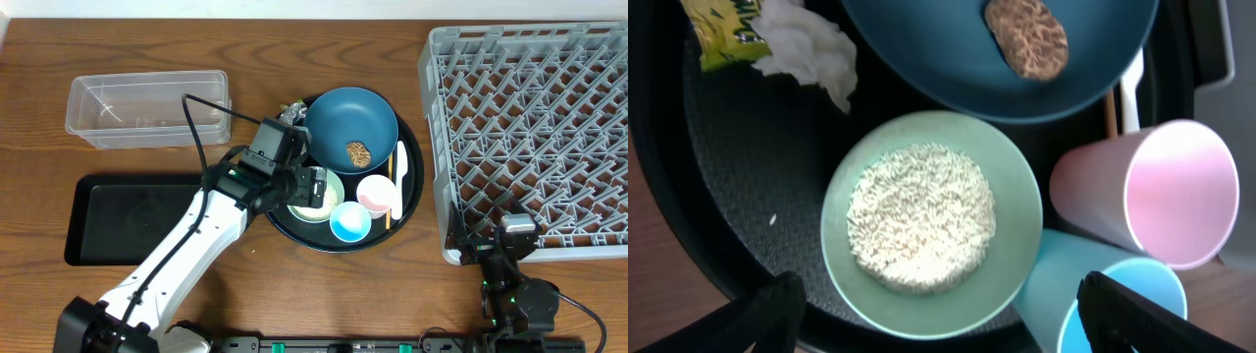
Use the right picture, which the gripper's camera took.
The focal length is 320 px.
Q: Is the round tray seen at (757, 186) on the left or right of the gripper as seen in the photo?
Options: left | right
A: left
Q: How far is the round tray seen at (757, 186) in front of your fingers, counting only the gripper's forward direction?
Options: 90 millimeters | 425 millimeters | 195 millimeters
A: 90 millimeters
